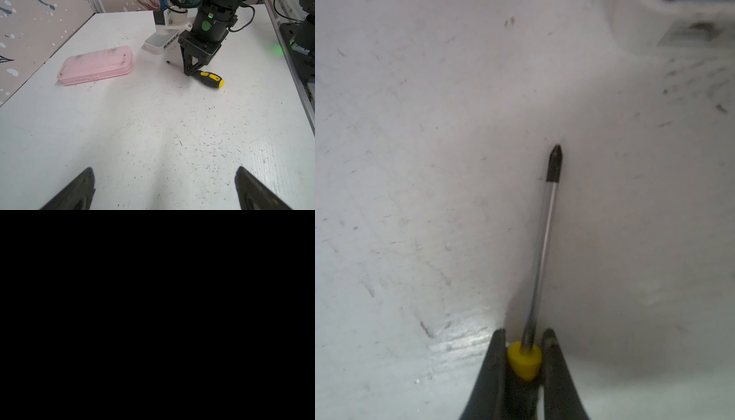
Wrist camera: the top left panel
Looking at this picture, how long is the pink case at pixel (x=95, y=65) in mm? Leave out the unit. 205
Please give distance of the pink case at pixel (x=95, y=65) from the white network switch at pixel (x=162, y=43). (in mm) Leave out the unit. 191
